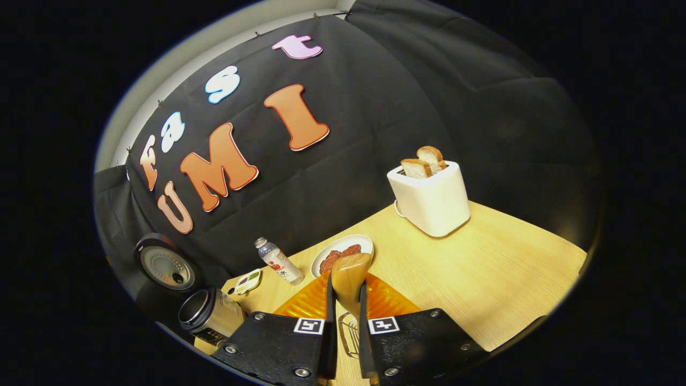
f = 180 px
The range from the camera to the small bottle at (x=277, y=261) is 43.4 cm.
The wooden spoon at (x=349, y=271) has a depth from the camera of 10.7 cm.
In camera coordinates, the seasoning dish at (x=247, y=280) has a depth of 57.2 cm.
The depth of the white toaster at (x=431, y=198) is 31.0 cm.
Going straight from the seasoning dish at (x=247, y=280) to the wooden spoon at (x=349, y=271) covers 72.1 cm.
